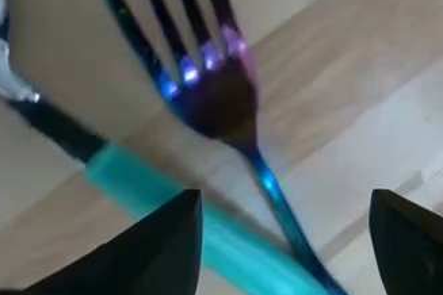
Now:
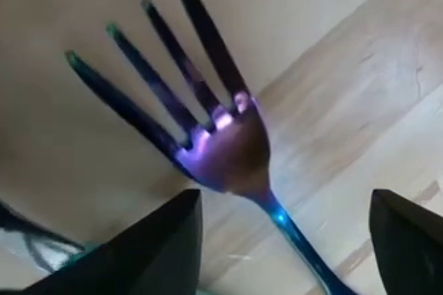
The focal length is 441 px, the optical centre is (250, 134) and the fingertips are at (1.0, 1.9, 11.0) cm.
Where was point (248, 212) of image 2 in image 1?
[237, 168]
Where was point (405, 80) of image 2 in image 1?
[390, 59]
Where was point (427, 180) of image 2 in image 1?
[411, 169]
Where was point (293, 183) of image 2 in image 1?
[279, 146]
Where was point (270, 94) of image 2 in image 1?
[261, 49]
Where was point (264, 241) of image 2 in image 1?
[251, 204]
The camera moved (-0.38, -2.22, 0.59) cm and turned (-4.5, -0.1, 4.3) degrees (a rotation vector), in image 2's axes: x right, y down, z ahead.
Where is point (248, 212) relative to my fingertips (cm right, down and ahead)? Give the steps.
Same point in image 1: (237, 168)
Lens distortion: small
With the camera's turn undone = (237, 168) rotated by (4.5, 0.1, -4.3) degrees = (239, 134)
Shift in y = 134 - 212 = -78 px
Pixels from centre = 134 - 134 = 0 px
Depth = (focal length * move down - pixels from centre * move ahead) / shift = (441 * (-2.22) - 0 * 0.59) / (-78) = (-979.02 - 0) / (-78) = -979.02 / (-78) = 12.6 cm
Right of the camera = (x - centre x) * depth / focal length = (248 - 250) * 12.6 / 441 = -0.1 cm
Down from the camera = (y - centre y) * depth / focal length = (212 - 134) * 12.6 / 441 = 2.2 cm
Offset = (right, down, depth) - fingertips = (-0.1, 2.2, 12.6) - (1.0, 1.9, 11.0) = (-1.1, 0.3, 1.6) cm
Between the fingers? maybe
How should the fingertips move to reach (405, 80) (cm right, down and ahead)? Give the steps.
Same point in image 1: (390, 59)
Lens distortion: small
With the camera's turn undone = (390, 59) rotated by (4.5, 0.1, -4.3) degrees = (386, 12)
Shift in y = 12 - 80 = -68 px
Pixels from centre = 12 - 134 = -122 px
Depth = (focal length * move down - pixels from centre * move ahead) / shift = (441 * (-2.22) - (-122) * 0.59) / (-68) = (-979.02 - (-71.98)) / (-68) = -907.04 / (-68) = 13.3 cm
Right of the camera = (x - centre x) * depth / focal length = (405 - 250) * 13.3 / 441 = 4.7 cm
Down from the camera = (y - centre y) * depth / focal length = (80 - 134) * 13.3 / 441 = -1.6 cm
Offset = (right, down, depth) - fingertips = (4.7, -1.6, 13.3) - (1.0, 1.9, 11.0) = (3.7, -3.5, 2.3) cm
Between the fingers? no
